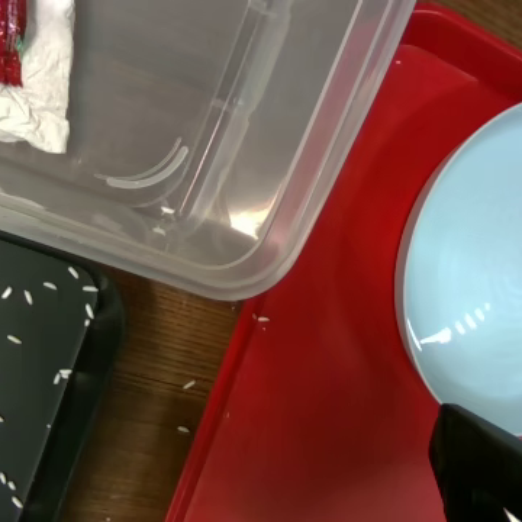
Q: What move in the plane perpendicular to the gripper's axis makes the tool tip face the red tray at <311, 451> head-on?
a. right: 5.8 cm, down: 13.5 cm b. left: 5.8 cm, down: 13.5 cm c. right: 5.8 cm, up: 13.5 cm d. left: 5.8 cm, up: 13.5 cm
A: a
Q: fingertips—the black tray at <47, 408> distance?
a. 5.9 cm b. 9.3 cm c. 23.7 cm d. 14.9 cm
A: d
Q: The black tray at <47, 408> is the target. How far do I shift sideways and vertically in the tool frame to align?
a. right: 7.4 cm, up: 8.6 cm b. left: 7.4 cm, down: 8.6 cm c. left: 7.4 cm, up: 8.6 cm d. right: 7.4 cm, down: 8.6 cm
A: b
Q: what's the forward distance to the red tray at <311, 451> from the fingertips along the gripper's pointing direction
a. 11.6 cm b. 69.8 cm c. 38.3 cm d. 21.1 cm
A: a
